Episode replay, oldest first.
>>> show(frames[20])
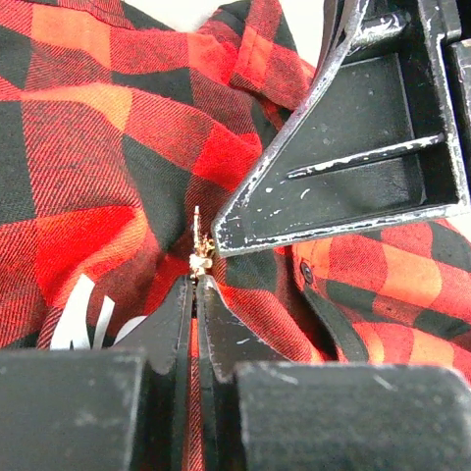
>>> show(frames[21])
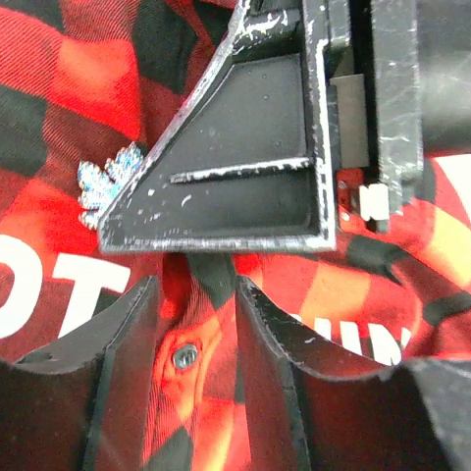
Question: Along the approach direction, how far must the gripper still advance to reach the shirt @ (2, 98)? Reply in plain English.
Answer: Approx. 0.048 meters.

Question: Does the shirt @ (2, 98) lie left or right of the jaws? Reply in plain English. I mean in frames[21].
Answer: Confirmed: left.

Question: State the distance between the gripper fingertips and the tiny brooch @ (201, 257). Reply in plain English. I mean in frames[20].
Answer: I'd put it at 0.012 meters.

